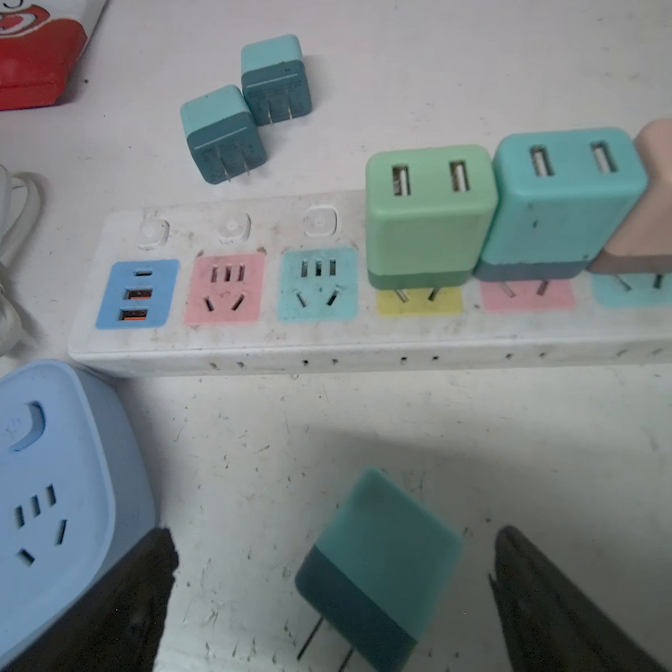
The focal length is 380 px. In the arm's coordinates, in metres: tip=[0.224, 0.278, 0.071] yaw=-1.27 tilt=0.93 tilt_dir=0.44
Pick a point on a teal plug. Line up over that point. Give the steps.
Teal plug: pixel (382, 561)
Spot straight below the gripper: (349, 540)
Offset right in the picture: about 0.011 m
Offset up in the picture: about -0.005 m
Picture right, in the arm's axes = (cos(yaw), sin(yaw)) = (cos(-1.27), sin(-1.27)) = (0.296, -0.955)
Picture up, in the arm's axes = (-sin(yaw), cos(yaw)) = (0.955, 0.296)
Move = offset right * picture right + offset up * picture up = 0.011 * (0.296, -0.955) + (-0.005) * (0.955, 0.296) = (-0.002, -0.012) m
New position = tip + move = (0.224, 0.278) + (-0.002, -0.012) = (0.222, 0.266) m
Distance to move = sqrt((-0.002)^2 + (-0.012)^2) = 0.012 m
Lined up before the move (within 0.02 m)? 0.012 < 0.02, so yes
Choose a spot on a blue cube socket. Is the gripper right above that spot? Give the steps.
Blue cube socket: pixel (218, 120)
Spot straight below the gripper: (349, 540)
Offset right in the picture: about -0.072 m
Offset up in the picture: about 0.204 m
Picture right, in the arm's axes = (cos(yaw), sin(yaw)) = (cos(-1.27), sin(-1.27)) = (0.296, -0.955)
Picture up, in the arm's axes = (-sin(yaw), cos(yaw)) = (0.955, 0.296)
Move = offset right * picture right + offset up * picture up = -0.072 * (0.296, -0.955) + 0.204 * (0.955, 0.296) = (0.174, 0.129) m
New position = tip + move = (0.224, 0.278) + (0.174, 0.129) = (0.398, 0.407) m
Distance to move = sqrt(0.174^2 + 0.129^2) = 0.217 m
Lined up (within 0.02 m)? 0.217 >= 0.02, so no
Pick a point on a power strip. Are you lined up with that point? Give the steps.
Power strip: pixel (270, 309)
Spot straight below the gripper: (349, 540)
Offset right in the picture: about -0.032 m
Offset up in the picture: about 0.083 m
Picture right, in the arm's axes = (cos(yaw), sin(yaw)) = (cos(-1.27), sin(-1.27)) = (0.296, -0.955)
Picture up, in the arm's axes = (-sin(yaw), cos(yaw)) = (0.955, 0.296)
Move = offset right * picture right + offset up * picture up = -0.032 * (0.296, -0.955) + 0.083 * (0.955, 0.296) = (0.070, 0.055) m
New position = tip + move = (0.224, 0.278) + (0.070, 0.055) = (0.294, 0.333) m
Distance to move = sqrt(0.070^2 + 0.055^2) = 0.089 m
Lined up (within 0.02 m)? 0.089 >= 0.02, so no
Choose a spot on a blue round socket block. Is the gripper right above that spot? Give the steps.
Blue round socket block: pixel (8, 505)
Spot straight below the gripper: (349, 540)
Offset right in the picture: about -0.127 m
Offset up in the picture: about 0.011 m
Picture right, in the arm's axes = (cos(yaw), sin(yaw)) = (cos(-1.27), sin(-1.27)) = (0.296, -0.955)
Picture up, in the arm's axes = (-sin(yaw), cos(yaw)) = (0.955, 0.296)
Move = offset right * picture right + offset up * picture up = -0.127 * (0.296, -0.955) + 0.011 * (0.955, 0.296) = (-0.027, 0.125) m
New position = tip + move = (0.224, 0.278) + (-0.027, 0.125) = (0.197, 0.403) m
Distance to move = sqrt((-0.027)^2 + 0.125^2) = 0.128 m
Lined up (within 0.02 m)? 0.128 >= 0.02, so no
